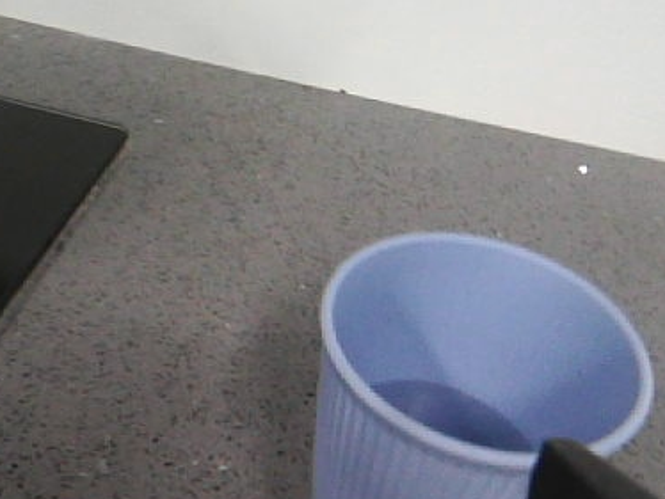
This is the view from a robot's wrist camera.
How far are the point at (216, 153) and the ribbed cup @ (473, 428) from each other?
9.6 inches or so.
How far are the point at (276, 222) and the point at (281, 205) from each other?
0.6 inches or so.
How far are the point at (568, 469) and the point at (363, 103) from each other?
16.9 inches or so.
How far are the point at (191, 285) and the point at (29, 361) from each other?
3.1 inches or so.
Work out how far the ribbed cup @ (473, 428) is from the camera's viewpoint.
Somewhere near 10.6 inches.
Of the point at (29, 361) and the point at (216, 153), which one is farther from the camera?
Farther: the point at (216, 153)
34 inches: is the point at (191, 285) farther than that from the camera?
No
